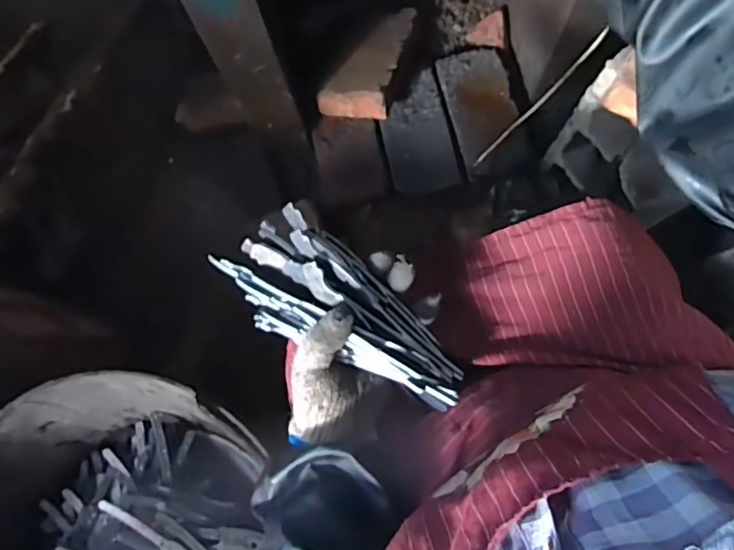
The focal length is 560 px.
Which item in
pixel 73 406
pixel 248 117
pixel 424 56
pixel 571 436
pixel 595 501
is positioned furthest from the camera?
pixel 424 56

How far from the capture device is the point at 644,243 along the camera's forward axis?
50.5 cm

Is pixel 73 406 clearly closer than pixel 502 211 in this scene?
Yes

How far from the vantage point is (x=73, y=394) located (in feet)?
2.048

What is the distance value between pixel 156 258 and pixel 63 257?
0.555 ft

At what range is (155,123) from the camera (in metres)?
1.017

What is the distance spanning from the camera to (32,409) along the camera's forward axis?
61.3cm

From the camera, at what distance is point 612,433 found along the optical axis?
0.929 ft

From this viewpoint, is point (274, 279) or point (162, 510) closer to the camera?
point (274, 279)

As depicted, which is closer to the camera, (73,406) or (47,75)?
(73,406)

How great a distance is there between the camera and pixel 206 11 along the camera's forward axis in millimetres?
621

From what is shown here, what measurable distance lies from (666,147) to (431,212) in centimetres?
65.5

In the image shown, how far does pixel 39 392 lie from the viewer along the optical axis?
60.1 centimetres

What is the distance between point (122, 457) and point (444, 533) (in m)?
0.544

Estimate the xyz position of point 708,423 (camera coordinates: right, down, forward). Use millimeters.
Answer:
(161, 70, 260)

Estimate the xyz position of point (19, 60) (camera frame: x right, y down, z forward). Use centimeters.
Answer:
(-62.1, -38.4, 103.3)

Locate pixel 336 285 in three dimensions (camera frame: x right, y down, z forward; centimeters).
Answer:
(-2.3, 0.8, 44.7)

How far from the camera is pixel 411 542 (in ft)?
1.053

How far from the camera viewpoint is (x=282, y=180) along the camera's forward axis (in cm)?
97.9

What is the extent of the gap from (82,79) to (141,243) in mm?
296

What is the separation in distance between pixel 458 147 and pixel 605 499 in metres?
0.775

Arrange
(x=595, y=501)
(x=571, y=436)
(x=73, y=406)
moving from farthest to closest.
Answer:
(x=73, y=406) → (x=571, y=436) → (x=595, y=501)

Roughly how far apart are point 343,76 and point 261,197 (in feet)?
0.825
